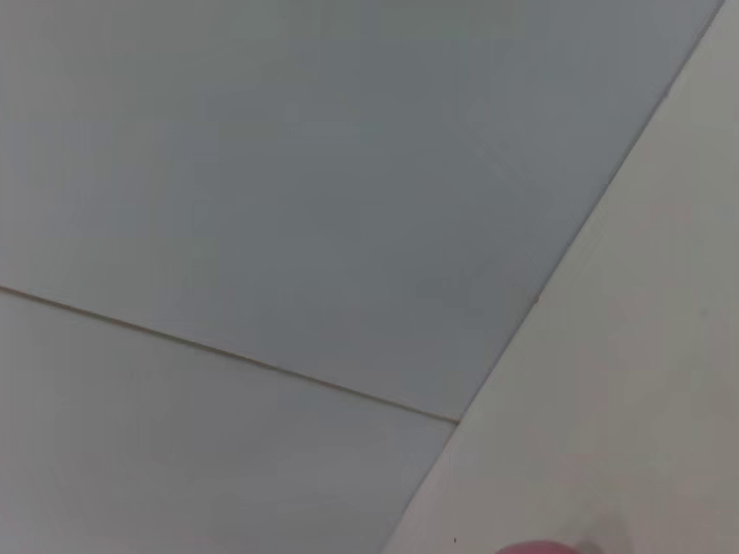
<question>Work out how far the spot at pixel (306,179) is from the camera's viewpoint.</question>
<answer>417 millimetres.</answer>
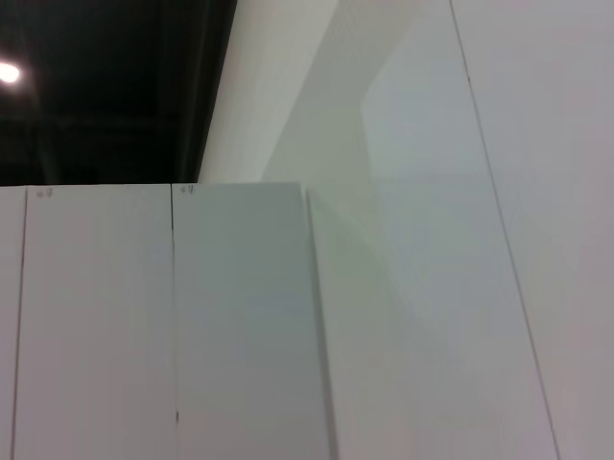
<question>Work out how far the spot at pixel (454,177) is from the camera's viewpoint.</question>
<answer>851 millimetres.</answer>
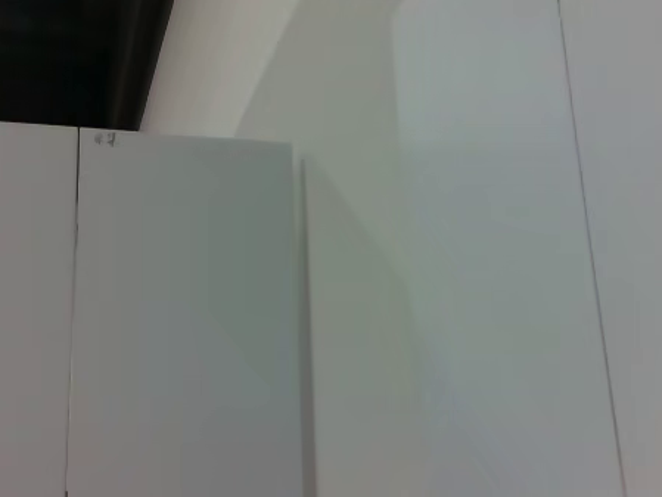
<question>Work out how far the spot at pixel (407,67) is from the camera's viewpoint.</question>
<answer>1065 millimetres.</answer>
